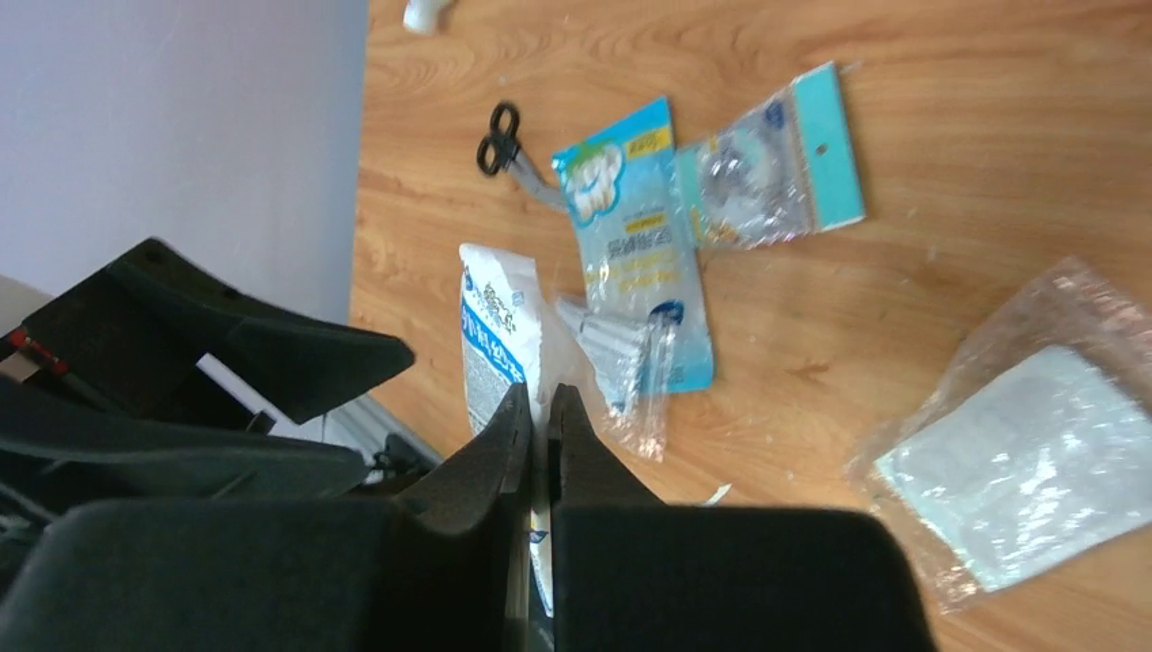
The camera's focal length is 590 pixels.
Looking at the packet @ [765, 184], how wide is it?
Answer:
Somewhere near 3.7 inches.
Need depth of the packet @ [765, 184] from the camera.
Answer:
Its depth is about 11.6 inches.
